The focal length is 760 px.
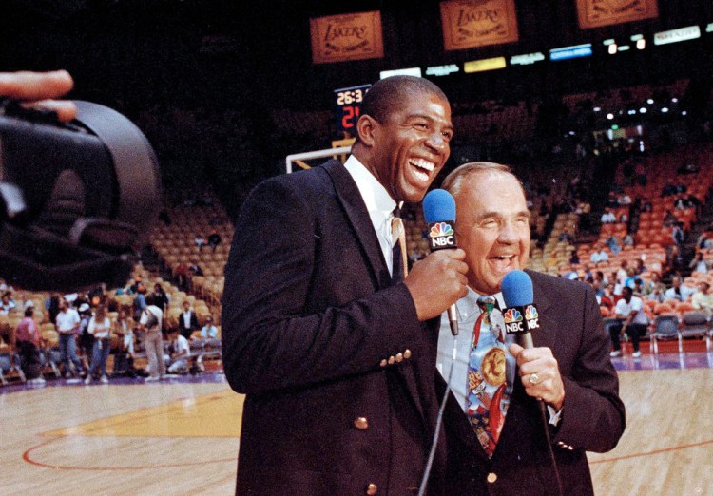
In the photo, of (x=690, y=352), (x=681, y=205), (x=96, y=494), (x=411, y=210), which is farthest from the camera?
(x=411, y=210)

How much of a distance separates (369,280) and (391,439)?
313 mm

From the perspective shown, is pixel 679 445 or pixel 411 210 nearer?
pixel 679 445

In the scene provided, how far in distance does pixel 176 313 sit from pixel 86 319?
6.27 ft

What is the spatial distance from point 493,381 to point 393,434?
41cm

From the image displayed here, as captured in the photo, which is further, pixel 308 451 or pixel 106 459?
pixel 106 459

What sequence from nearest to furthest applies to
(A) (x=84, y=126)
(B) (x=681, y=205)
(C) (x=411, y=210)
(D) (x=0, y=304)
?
(A) (x=84, y=126) → (D) (x=0, y=304) → (B) (x=681, y=205) → (C) (x=411, y=210)

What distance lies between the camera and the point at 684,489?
4.29m

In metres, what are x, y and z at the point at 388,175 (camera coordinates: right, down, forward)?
(0.07, -0.16, 1.67)

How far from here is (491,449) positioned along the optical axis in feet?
5.69

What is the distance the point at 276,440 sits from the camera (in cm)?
147

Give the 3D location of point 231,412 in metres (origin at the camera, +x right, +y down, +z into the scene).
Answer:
(-1.42, 1.87, 8.57)

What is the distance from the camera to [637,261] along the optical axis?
46.2 ft

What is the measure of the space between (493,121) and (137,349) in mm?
14246

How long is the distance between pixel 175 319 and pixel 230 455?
8806 millimetres

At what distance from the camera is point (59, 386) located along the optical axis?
12906 mm

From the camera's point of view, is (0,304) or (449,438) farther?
(0,304)

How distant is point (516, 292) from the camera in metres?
1.60

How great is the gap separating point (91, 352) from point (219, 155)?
28.5ft

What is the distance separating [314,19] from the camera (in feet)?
56.4

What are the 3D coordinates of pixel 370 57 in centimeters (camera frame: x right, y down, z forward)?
(31, -431, 1708)

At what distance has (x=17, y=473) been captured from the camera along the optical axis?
612 centimetres

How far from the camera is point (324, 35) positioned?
56.0ft
